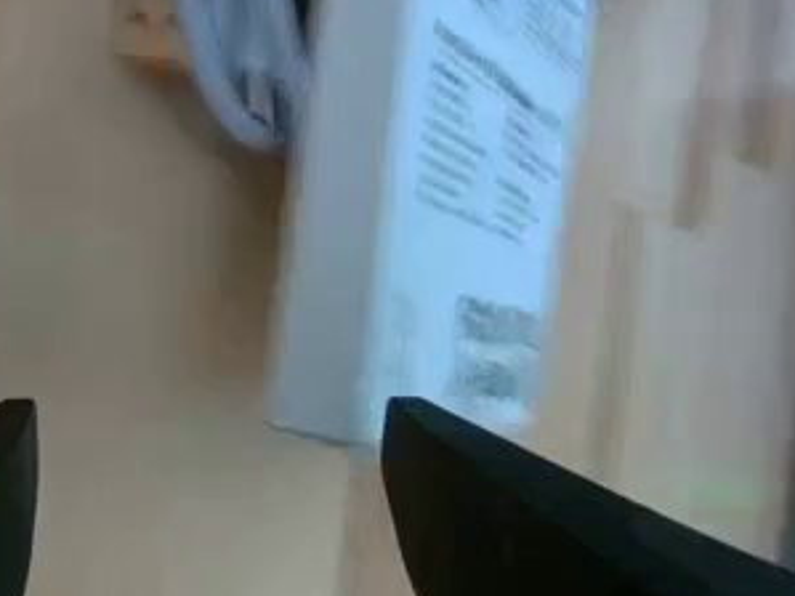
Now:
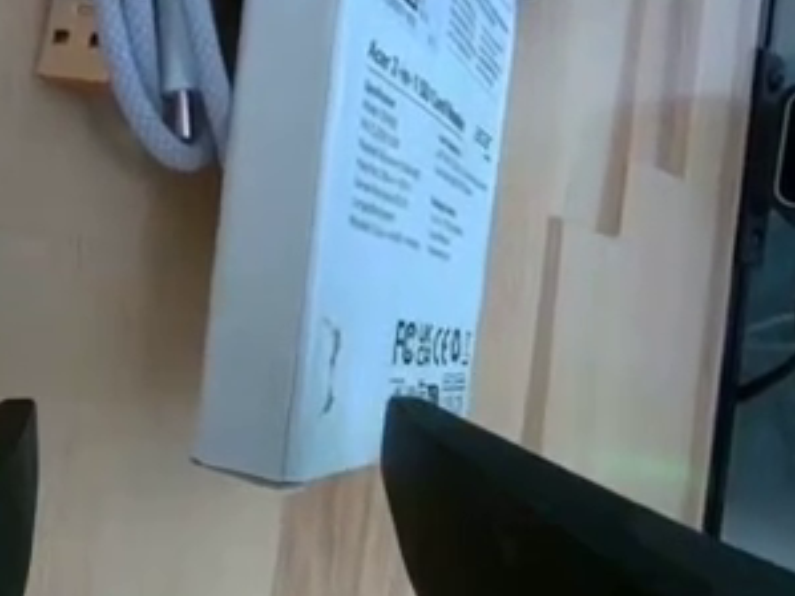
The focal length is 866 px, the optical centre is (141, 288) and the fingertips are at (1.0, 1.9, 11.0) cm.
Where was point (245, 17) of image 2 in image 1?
[316, 1]
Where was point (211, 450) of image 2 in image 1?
[284, 414]
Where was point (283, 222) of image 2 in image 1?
[351, 195]
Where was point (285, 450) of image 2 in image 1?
[356, 414]
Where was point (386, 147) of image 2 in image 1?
[453, 126]
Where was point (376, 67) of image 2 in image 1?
[444, 48]
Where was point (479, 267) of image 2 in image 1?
[548, 252]
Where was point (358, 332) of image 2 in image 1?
[425, 303]
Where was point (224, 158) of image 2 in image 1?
[296, 134]
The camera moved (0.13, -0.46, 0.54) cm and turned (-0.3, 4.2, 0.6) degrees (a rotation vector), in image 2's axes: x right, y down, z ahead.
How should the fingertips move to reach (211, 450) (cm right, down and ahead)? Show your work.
Match in image 1: (284, 414)
Lens distortion: small
With the camera's turn undone = (284, 414) rotated by (0.3, -4.2, -0.6) degrees = (221, 407)
Parallax in y = 407 - 450 = -43 px
Pixels from centre = 407 - 288 = 119 px
Depth = (focal length * move down - pixels from centre * move ahead) / parallax = (866 * (-0.46) - 119 * 0.54) / (-43) = (-398.36 - 64.26) / (-43) = -462.62 / (-43) = 10.8 cm
Right of the camera = (x - centre x) * depth / focal length = (211 - 141) * 10.8 / 866 = 0.9 cm
Down from the camera = (y - centre y) * depth / focal length = (450 - 288) * 10.8 / 866 = 2.0 cm
From the fingertips = (right, down, depth) - fingertips = (0.9, 2.0, 10.8) - (1.0, 1.9, 11.0) = (-0.1, 0.1, -0.2) cm
If I closed now, would that point be between the fingertips? yes
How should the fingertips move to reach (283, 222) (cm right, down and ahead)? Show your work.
Match in image 1: (351, 195)
Lens distortion: small
With the camera's turn undone = (351, 195) rotated by (0.3, -4.2, -0.6) degrees = (284, 190)
Parallax in y = 190 - 222 = -32 px
Pixels from centre = 190 - 288 = -98 px
Depth = (focal length * move down - pixels from centre * move ahead) / parallax = (866 * (-0.46) - (-98) * 0.54) / (-32) = (-398.36 - (-52.92)) / (-32) = -345.44 / (-32) = 10.8 cm
Right of the camera = (x - centre x) * depth / focal length = (283 - 141) * 10.8 / 866 = 1.8 cm
Down from the camera = (y - centre y) * depth / focal length = (222 - 288) * 10.8 / 866 = -0.8 cm
From the fingertips = (right, down, depth) - fingertips = (1.8, -0.8, 10.8) - (1.0, 1.9, 11.0) = (0.8, -2.7, -0.2) cm
If I closed now, would that point be between the fingertips? no
